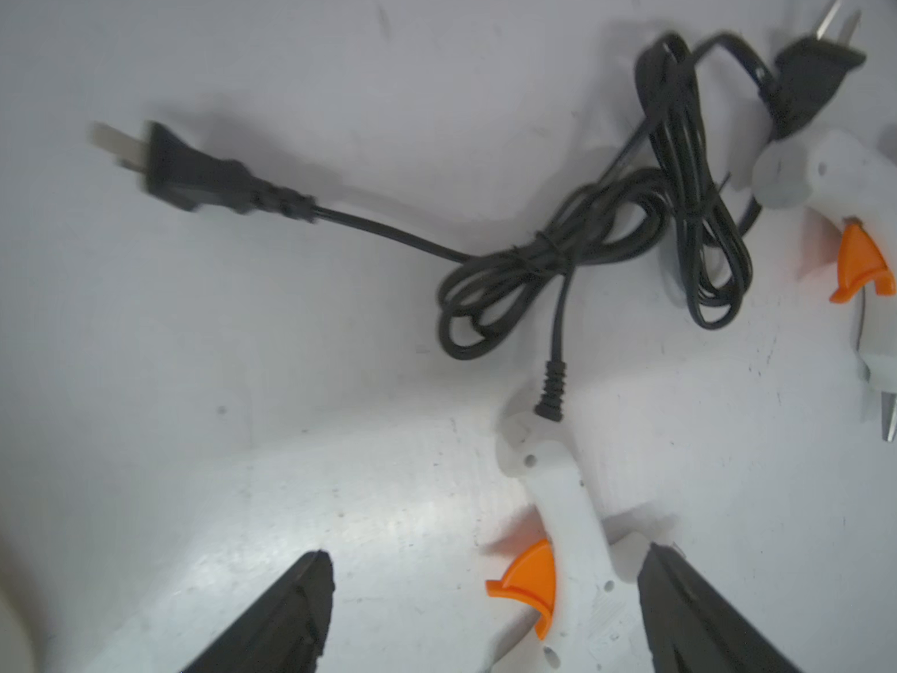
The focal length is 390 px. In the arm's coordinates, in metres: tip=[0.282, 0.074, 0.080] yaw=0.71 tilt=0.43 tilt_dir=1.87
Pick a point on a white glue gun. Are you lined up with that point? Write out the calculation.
White glue gun: pixel (820, 170)
Spot straight below the gripper: (428, 455)
Gap right in the image ≈ 0.152 m
Gap up in the image ≈ 0.108 m
Image right, in the arm's axes = (cos(yaw), sin(yaw)) = (cos(0.71), sin(0.71)) = (0.758, 0.652)
Image up, in the arm's axes = (-sin(yaw), cos(yaw)) = (-0.652, 0.758)
Move = gap right × image right + gap up × image up = 0.152 × (0.758, 0.652) + 0.108 × (-0.652, 0.758) = (0.045, 0.181) m
New position = tip + move = (0.282, 0.074) + (0.045, 0.181) = (0.327, 0.255) m
Length of the move = √(0.045² + 0.181²) = 0.187 m
Lined up (within 0.02 m)? 0.187 ≥ 0.02, so no
